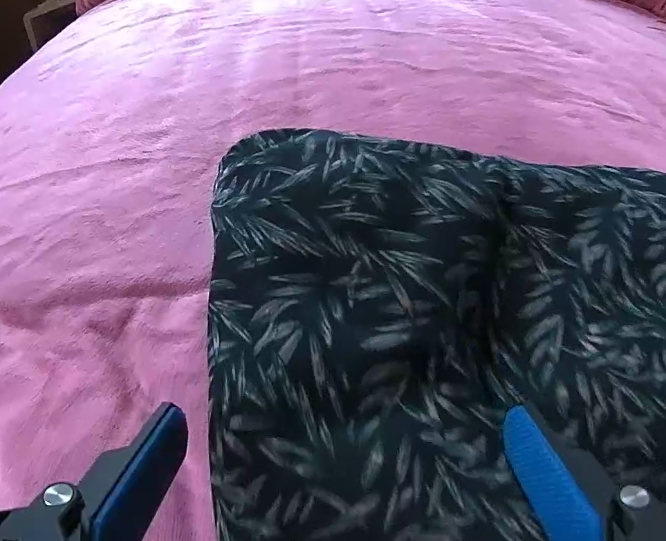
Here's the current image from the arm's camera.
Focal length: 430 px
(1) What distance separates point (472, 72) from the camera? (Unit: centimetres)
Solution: It's about 32.1 cm away.
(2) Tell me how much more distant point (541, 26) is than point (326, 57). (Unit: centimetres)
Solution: Around 10.7 cm deeper.
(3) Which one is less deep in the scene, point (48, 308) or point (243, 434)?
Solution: Going with point (243, 434).
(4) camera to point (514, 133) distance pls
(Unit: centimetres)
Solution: It's roughly 25.6 cm from the lens.
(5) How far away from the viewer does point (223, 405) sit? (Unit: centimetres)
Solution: The depth is 12.3 cm.
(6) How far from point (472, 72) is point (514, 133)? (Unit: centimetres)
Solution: Best guess: 10.0 cm.
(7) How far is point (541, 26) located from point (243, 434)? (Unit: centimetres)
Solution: approx 58.6 cm
